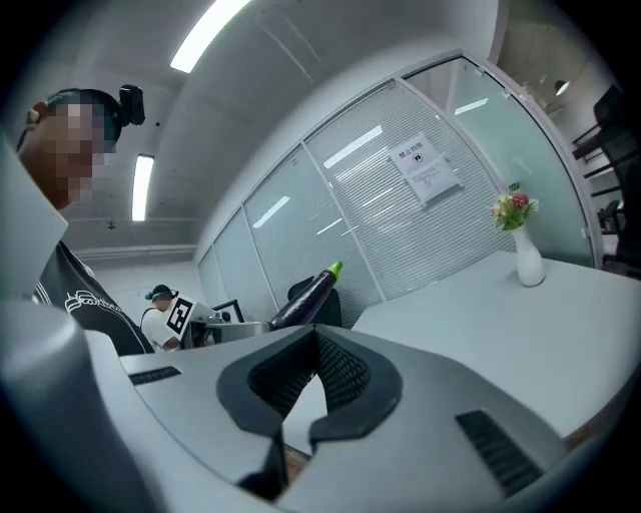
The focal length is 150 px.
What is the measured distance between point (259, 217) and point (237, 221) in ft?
1.644

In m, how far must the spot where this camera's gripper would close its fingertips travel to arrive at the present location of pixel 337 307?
1.075

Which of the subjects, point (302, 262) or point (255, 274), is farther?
point (255, 274)

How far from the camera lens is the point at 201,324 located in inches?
7.33

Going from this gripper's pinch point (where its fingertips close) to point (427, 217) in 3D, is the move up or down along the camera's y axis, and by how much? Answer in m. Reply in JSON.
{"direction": "up", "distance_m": 0.307}

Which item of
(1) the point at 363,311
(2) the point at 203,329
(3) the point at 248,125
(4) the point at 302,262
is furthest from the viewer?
(3) the point at 248,125

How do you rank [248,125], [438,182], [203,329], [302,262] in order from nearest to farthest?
[203,329]
[438,182]
[302,262]
[248,125]

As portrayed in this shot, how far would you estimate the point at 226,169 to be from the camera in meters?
2.116

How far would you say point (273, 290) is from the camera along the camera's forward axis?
5.526 feet

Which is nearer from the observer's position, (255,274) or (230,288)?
(255,274)

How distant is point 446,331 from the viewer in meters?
0.409

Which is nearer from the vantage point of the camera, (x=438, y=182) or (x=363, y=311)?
(x=438, y=182)

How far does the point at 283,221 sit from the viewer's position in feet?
5.074

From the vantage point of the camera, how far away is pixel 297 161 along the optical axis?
1425mm

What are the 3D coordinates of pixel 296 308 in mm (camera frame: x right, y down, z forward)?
(-30, 72, 195)

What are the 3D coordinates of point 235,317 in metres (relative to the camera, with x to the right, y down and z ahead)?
(-0.773, 0.586, 1.247)

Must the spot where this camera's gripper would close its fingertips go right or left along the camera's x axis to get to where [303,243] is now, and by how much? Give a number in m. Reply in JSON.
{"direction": "left", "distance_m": 0.137}

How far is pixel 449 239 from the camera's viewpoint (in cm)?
84.9

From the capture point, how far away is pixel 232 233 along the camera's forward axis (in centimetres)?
206.3

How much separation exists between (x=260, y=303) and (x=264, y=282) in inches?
12.49

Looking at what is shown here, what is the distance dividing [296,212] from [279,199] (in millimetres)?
293

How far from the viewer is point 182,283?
2.610m

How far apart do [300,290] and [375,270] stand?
632 millimetres

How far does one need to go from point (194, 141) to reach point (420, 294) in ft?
11.363

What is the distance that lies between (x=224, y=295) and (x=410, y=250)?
273.5 centimetres

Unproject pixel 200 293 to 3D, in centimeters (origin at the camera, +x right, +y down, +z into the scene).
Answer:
(-262.5, 86.6, 281.2)

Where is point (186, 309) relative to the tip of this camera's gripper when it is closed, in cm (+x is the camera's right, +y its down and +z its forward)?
(-19.7, 3.2, 7.6)
